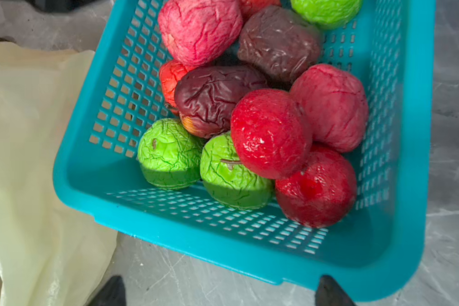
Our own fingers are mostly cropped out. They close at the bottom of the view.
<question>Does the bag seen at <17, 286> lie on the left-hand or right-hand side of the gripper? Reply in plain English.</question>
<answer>Pretty sure it's left.</answer>
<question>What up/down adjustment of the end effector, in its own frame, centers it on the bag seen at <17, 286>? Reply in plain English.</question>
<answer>Move 11.5cm down.</answer>
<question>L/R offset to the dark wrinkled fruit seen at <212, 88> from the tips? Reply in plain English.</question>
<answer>Around 0.9cm left.</answer>
